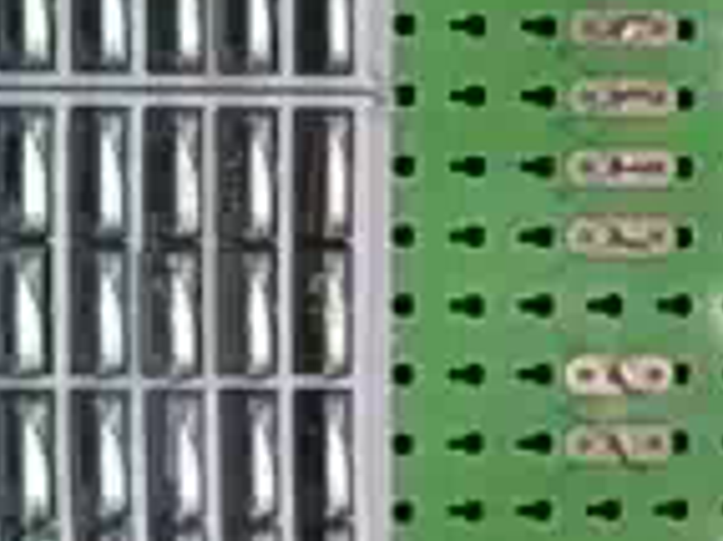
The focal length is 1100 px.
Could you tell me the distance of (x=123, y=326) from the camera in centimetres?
65.7

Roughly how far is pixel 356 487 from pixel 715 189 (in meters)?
0.33

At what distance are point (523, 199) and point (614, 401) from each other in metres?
0.16

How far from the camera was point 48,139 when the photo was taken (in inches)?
25.75

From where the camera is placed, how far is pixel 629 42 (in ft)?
2.48

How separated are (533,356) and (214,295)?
25.0cm

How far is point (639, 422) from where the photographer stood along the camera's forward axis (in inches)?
30.68

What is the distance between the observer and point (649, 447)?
78.1cm

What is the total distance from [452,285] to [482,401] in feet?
0.28

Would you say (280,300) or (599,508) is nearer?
(280,300)

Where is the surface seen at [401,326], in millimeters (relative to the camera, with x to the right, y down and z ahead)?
(32, 39, 793)

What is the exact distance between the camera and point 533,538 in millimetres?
800

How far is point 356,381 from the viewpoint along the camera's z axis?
0.65m

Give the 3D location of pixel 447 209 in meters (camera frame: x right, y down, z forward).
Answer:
(0.063, -0.043, 0.783)

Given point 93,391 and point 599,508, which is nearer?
point 93,391

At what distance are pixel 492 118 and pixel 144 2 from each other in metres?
0.26

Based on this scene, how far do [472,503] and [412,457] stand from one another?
0.06 m

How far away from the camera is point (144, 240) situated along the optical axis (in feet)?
2.14

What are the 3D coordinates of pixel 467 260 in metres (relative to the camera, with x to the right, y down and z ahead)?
(0.078, -0.007, 0.785)

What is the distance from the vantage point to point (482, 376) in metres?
0.79
